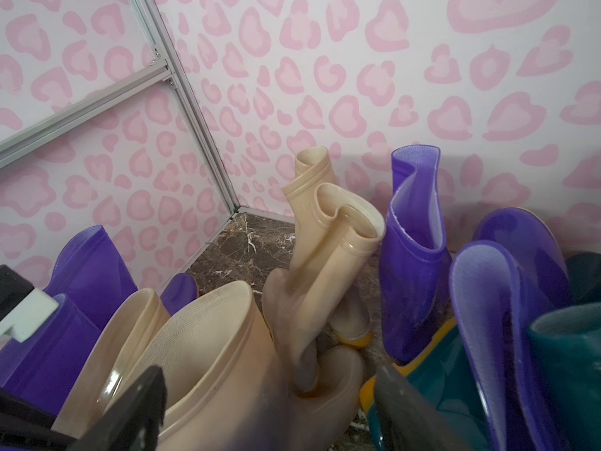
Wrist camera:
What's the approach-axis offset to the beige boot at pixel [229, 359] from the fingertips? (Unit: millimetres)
I'd say 87 mm.
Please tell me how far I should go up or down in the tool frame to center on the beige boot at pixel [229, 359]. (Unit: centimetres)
Go 9.9 cm down.
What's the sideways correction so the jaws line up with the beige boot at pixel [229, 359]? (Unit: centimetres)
Roughly 3.0 cm left.
